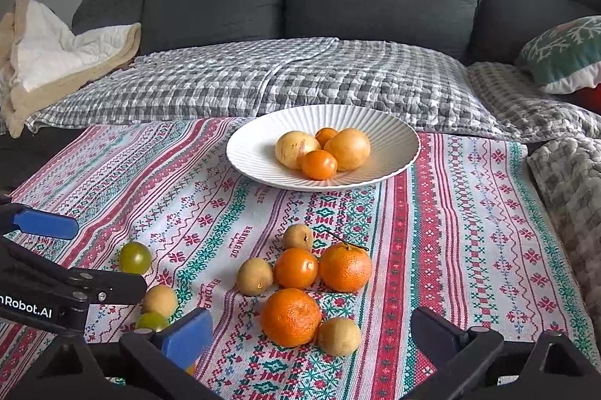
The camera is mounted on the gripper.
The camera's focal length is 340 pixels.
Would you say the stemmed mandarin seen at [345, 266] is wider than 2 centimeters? Yep
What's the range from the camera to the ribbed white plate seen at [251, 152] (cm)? 36.6 centimeters
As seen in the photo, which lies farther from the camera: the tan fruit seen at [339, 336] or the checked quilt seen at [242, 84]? The checked quilt
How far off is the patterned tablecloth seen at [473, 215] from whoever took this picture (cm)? 29.0 centimeters
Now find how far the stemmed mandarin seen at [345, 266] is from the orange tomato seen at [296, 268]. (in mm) 33 millimeters
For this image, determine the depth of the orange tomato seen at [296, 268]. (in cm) 23.3 centimeters
